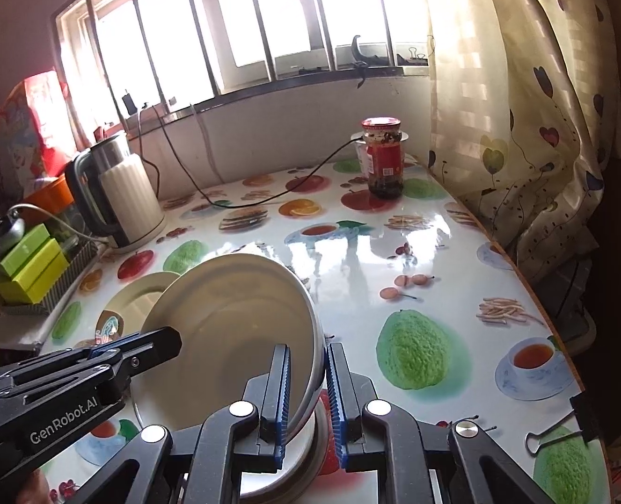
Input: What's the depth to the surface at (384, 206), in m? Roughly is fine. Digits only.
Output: 0.47
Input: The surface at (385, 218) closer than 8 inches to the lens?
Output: no
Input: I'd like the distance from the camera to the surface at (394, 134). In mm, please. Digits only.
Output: 429
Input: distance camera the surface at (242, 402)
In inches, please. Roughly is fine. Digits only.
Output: 3
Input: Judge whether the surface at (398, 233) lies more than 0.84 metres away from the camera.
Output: no
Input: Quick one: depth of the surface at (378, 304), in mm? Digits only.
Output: 305
